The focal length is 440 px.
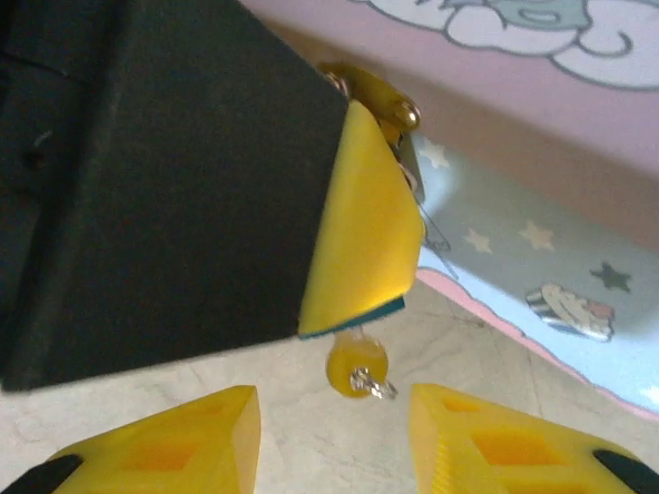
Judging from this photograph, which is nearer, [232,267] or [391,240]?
[232,267]

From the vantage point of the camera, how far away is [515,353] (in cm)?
15.4

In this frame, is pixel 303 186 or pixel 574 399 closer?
pixel 303 186

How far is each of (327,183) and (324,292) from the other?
0.016 metres

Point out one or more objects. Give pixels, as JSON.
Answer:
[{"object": "padlock", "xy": [366, 86]}]

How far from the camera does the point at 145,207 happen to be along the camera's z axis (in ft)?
0.164

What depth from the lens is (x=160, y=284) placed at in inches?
2.03

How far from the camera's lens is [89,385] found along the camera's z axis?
20.2 cm

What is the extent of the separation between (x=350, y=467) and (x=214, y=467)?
0.111 m

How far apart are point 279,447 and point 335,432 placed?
0.93 inches

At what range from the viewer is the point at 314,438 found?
6.58 inches

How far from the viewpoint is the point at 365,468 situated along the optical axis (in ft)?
0.523

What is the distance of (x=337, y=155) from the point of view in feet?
0.207

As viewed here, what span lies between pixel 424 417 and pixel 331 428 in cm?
9.5

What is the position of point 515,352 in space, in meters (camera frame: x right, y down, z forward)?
(0.066, 0.037, 0.154)

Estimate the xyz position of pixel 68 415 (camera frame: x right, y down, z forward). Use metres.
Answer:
(-0.122, 0.079, 0.202)

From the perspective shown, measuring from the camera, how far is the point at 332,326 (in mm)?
66

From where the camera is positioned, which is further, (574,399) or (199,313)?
(574,399)
